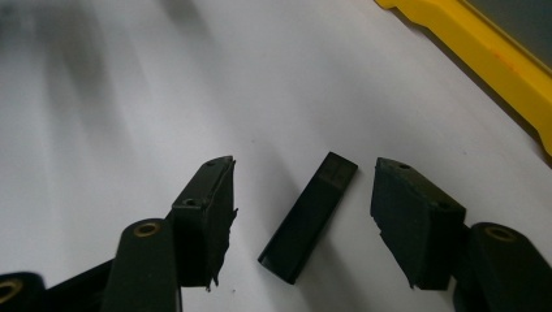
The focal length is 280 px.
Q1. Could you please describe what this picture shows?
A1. A black gripper with two open jaws is positioned around a small dark bar on a pale surface, with part of a yellow-edged object in the upper right corner.

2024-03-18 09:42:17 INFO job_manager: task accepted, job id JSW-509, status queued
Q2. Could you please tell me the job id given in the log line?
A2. The job id is JSW-509.

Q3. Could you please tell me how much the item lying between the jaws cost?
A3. I'm sorry, but the price can't be told from the photo.

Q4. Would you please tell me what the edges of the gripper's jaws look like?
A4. The edges of the jaws look rough and ragged in places.

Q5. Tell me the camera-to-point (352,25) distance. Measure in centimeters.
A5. 17.8 centimeters

